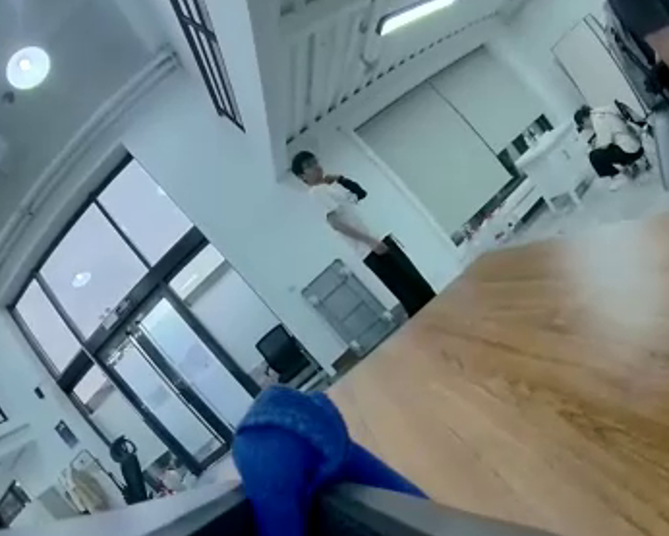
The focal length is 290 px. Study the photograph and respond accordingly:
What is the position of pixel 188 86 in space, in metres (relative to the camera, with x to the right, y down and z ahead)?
(-2.063, -2.885, 3.929)

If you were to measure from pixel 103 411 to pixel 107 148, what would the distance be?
4.202m

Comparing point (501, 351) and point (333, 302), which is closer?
point (501, 351)

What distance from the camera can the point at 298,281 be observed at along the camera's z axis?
3.741m

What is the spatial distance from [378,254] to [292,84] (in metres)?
2.086

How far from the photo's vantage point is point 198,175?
3819 mm

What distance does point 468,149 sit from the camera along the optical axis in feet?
14.224

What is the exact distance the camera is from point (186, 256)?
3.861 metres

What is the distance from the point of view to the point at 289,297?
3.724m

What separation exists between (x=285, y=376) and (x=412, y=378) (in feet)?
10.912

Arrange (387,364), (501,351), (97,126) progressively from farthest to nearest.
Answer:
(97,126)
(387,364)
(501,351)

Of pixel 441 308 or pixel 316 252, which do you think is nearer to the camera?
pixel 441 308

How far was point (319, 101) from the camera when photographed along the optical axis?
3.595 metres

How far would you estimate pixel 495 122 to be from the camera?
174.71 inches

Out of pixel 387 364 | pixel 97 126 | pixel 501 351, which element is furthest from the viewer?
pixel 97 126

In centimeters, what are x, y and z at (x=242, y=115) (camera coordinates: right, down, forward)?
(-94.5, -172.6, 307.0)

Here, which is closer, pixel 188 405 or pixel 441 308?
pixel 441 308

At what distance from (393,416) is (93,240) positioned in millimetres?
5145

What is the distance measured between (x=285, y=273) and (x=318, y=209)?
931mm

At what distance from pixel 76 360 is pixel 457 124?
700.4 cm

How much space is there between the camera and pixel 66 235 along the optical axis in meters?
3.698

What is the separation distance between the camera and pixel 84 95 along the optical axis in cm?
309.8

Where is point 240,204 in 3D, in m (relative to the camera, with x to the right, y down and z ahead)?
(-1.223, -0.885, 3.822)
